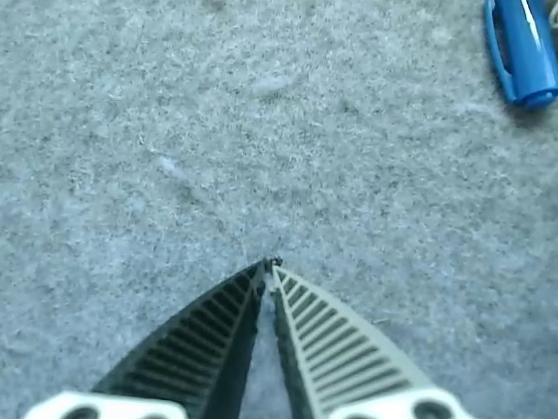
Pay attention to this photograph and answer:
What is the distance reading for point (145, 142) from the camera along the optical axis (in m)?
0.158

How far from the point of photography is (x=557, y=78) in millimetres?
126

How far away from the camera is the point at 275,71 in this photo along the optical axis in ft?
0.502

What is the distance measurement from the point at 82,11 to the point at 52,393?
0.138 metres

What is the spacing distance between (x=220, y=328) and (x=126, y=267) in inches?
2.47

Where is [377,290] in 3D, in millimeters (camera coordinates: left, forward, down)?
(-30, 137, 25)

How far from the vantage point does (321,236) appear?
5.61 inches

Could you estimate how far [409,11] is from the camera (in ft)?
0.483

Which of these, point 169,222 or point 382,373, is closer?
point 382,373

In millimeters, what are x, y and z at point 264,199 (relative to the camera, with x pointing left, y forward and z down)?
(5, 148, -3)

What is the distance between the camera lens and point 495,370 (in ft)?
0.420

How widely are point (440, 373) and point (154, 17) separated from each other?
153 millimetres

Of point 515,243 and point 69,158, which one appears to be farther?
point 69,158

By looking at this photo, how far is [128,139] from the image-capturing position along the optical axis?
16.0 cm

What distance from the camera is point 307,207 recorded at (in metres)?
0.145

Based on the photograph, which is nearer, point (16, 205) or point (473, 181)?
point (473, 181)

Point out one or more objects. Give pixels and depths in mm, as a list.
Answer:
- blue cap (525, 35): 130 mm

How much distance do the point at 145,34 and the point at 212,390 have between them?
5.14 inches
